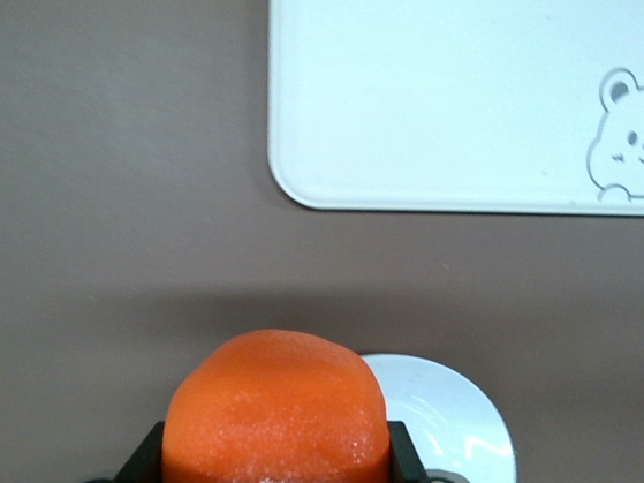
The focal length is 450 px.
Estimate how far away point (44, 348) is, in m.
0.278
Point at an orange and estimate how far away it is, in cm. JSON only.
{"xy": [274, 454], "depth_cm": 12.8}
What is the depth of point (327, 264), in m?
0.312
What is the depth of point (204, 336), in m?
0.299
